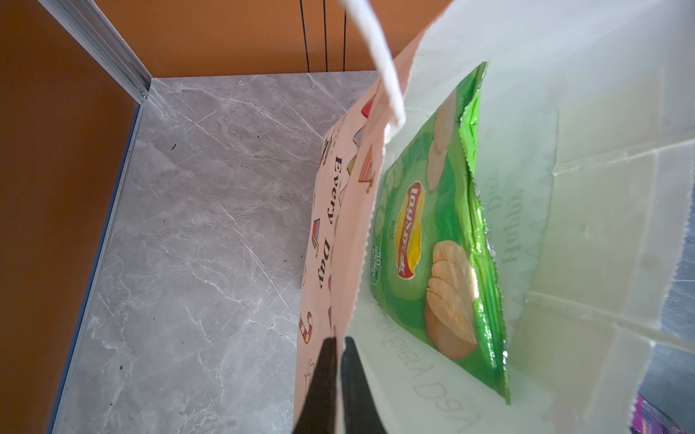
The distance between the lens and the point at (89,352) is 32.7 cm.
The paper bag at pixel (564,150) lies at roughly 15.9 cm from the camera.
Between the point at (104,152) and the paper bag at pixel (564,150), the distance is 60.7 cm.
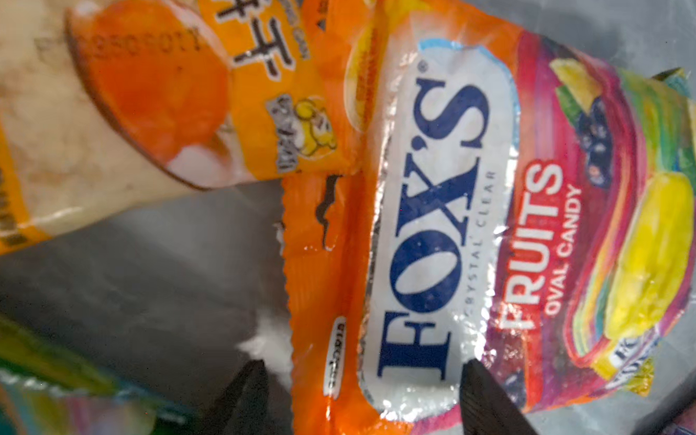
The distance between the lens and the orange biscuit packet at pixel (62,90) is 6.3 cm.
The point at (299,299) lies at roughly 9.2 cm from the camera.
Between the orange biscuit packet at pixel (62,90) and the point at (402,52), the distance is 6.9 cm.
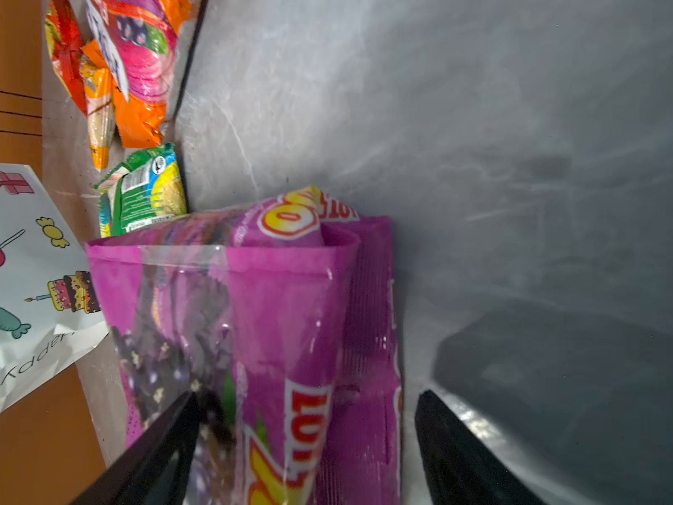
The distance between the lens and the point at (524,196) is 8.7 cm.
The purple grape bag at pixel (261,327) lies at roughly 7.5 cm from the camera.
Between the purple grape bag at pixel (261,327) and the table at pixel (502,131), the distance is 8.6 cm.
